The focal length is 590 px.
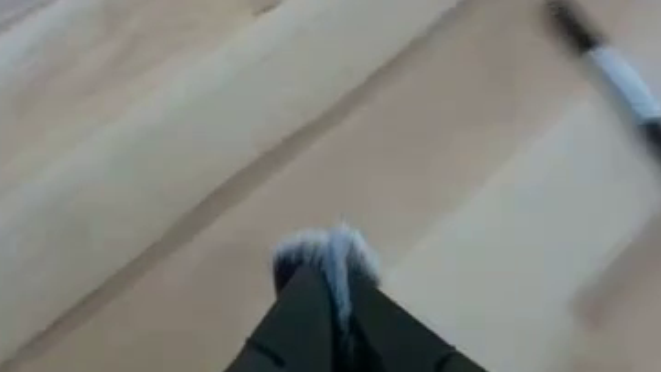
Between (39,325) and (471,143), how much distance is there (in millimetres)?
142

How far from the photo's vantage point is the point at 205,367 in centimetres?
16.4

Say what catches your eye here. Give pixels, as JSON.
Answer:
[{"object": "pale tuft", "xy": [326, 253]}]

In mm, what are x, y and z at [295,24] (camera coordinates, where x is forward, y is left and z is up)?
(197, 12, 53)

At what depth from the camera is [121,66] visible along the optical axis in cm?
18.2

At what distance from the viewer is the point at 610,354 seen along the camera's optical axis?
0.609ft

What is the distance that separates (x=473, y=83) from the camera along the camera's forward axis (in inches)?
7.96

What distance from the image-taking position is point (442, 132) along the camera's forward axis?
0.641ft

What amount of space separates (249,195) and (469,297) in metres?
0.073

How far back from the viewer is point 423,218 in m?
0.187

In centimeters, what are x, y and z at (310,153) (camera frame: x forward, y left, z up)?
(18.6, 0.7, 1.0)

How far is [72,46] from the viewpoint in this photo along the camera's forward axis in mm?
181

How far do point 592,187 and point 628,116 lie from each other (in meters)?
0.030

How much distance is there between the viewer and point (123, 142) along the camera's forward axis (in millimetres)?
176

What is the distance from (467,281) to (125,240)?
103mm
